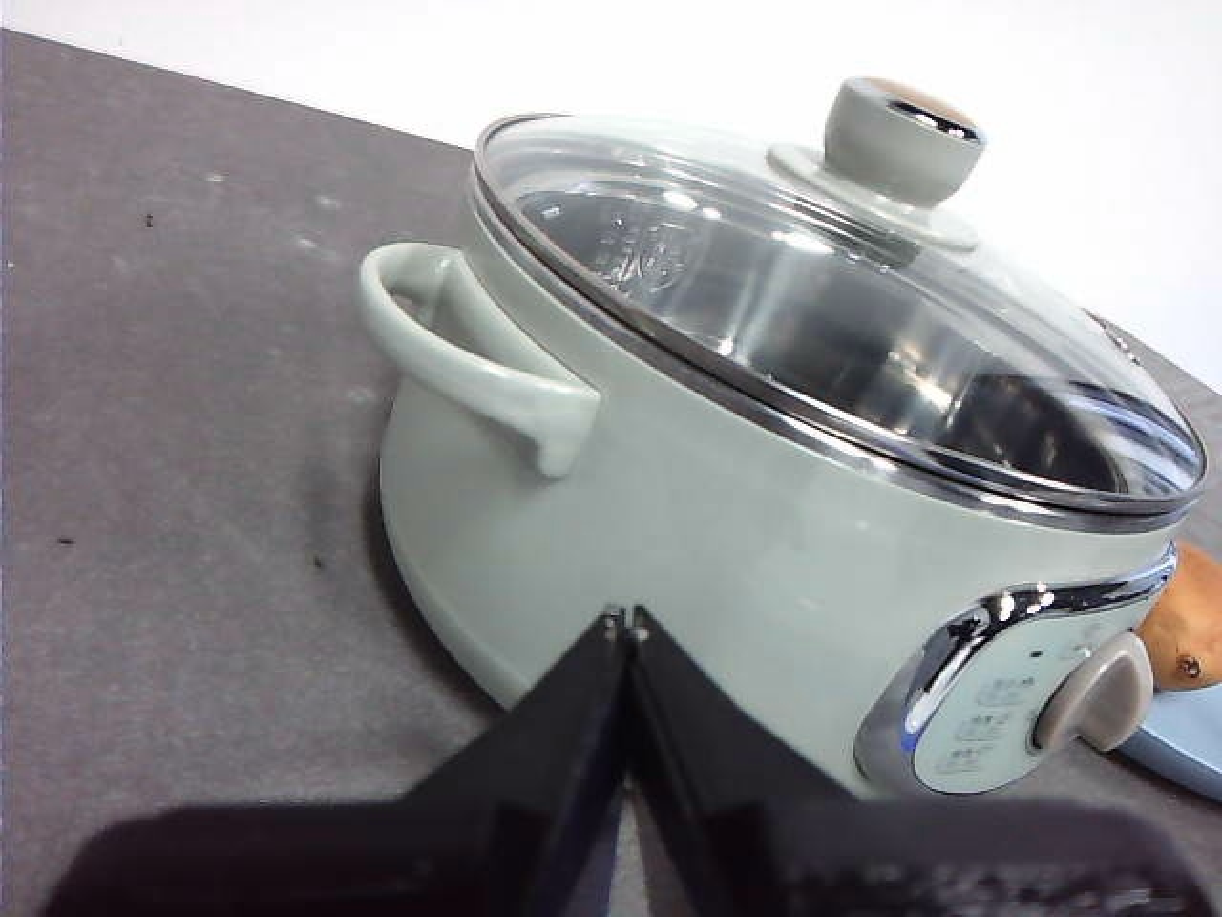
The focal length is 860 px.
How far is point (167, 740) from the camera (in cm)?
22.6
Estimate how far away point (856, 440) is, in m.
0.176
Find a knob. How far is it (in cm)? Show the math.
Position in the image: (1100, 702)
Edge pixels: (1058, 747), (1147, 658)
Apparent size = sqrt((1147 - 1058)^2 + (747 - 658)^2) = 126 px
Real size ≈ 3.4 cm
Depth = focal length * real size / apparent size = 860 * 3.4 / 126 = 23.2 cm
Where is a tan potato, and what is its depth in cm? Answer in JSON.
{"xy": [1180, 631], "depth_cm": 38.1}
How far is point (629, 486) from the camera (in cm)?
19.9
